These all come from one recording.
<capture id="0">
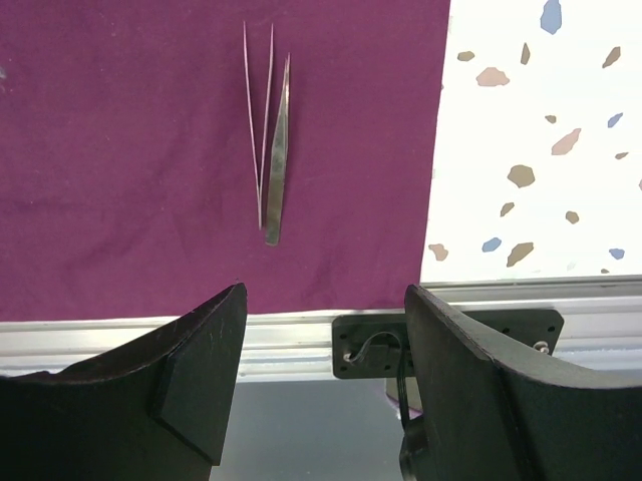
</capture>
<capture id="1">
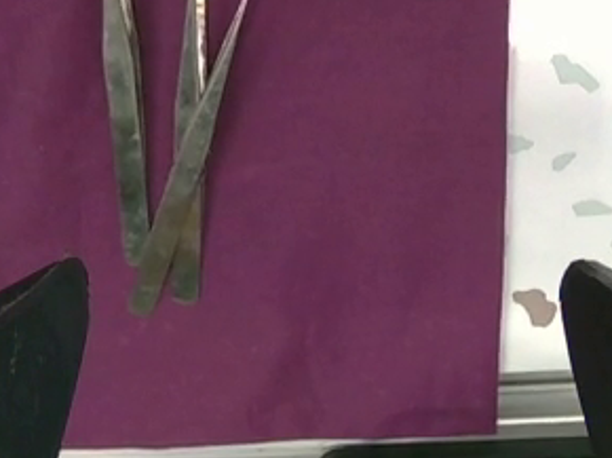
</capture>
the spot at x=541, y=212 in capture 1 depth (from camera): 286mm
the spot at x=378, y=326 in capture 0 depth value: 338mm
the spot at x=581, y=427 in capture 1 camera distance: 328mm
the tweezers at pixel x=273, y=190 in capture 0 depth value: 270mm
